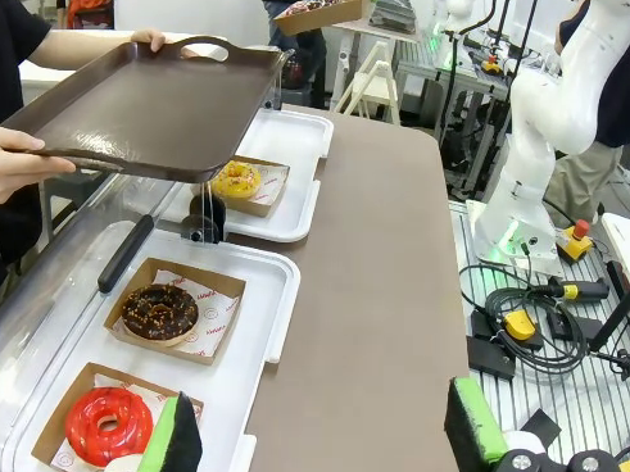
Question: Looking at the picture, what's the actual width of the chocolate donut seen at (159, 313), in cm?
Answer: 9.2 centimeters

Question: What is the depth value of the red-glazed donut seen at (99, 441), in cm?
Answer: 40.6 centimeters

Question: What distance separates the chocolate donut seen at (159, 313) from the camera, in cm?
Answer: 54.1 centimeters

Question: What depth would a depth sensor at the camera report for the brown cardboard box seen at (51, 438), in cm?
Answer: 41.3 centimeters

